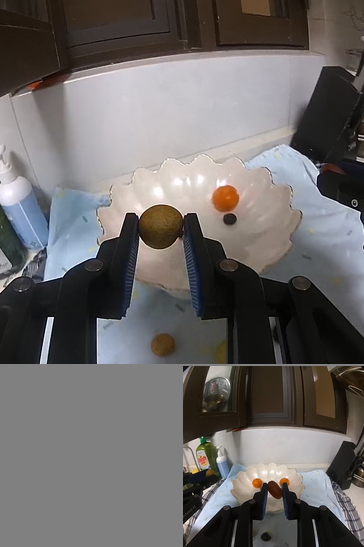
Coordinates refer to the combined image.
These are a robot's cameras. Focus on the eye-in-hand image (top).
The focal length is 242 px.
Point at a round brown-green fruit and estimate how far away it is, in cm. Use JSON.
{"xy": [160, 226], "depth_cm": 10.9}
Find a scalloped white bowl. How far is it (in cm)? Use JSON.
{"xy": [277, 233], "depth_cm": 28.7}
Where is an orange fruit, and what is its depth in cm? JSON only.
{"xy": [225, 198], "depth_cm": 37.8}
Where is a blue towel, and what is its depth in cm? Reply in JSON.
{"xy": [340, 268], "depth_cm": 24.0}
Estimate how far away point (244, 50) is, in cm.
49.1
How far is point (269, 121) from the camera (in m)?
0.532
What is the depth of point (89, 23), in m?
0.441
